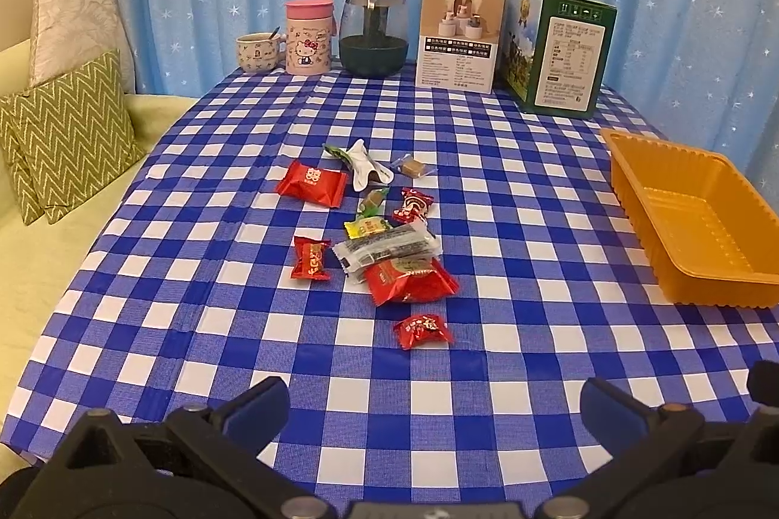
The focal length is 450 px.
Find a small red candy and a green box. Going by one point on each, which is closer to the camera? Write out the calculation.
Small red candy: pixel (416, 329), depth ≈ 31.9 cm
Green box: pixel (555, 35), depth ≈ 58.7 cm
Depths: 31.9 < 58.7
Closer: small red candy
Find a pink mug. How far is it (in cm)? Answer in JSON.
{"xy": [309, 19], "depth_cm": 67.1}
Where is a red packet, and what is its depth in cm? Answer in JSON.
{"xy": [313, 184], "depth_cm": 43.3}
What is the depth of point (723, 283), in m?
0.349
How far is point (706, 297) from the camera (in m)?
0.373
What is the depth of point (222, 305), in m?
0.332
